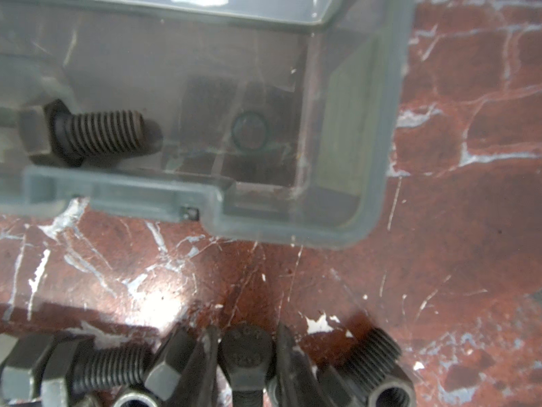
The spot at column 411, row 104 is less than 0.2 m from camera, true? yes
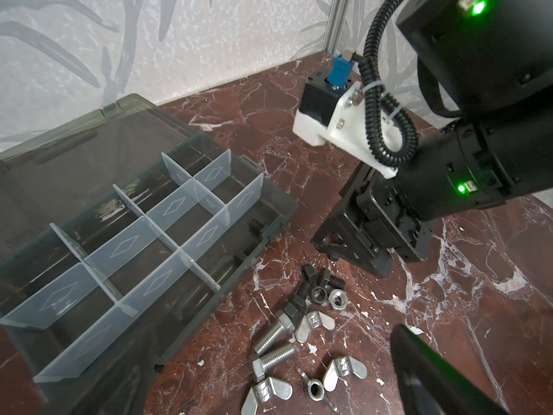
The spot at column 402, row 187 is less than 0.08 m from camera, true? no
